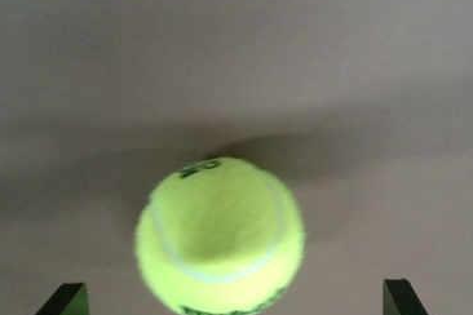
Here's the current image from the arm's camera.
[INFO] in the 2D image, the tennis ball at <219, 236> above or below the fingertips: above
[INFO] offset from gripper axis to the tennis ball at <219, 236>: 8 mm to the left / 9 mm up
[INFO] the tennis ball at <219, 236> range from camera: 187 mm
